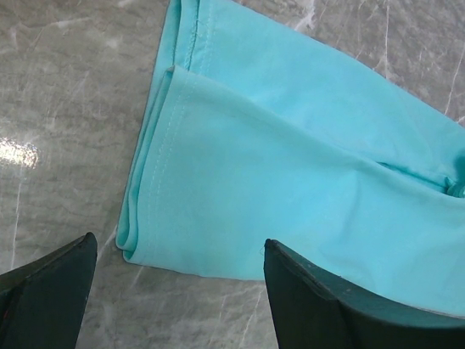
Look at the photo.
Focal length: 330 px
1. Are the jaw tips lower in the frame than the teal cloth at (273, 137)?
Yes.
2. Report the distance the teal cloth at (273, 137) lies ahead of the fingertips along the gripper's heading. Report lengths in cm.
13.0 centimetres.
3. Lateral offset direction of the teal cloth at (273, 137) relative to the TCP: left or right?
From what I can see, right.
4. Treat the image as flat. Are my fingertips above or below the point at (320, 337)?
In the image, the fingertips are above the point at (320, 337).
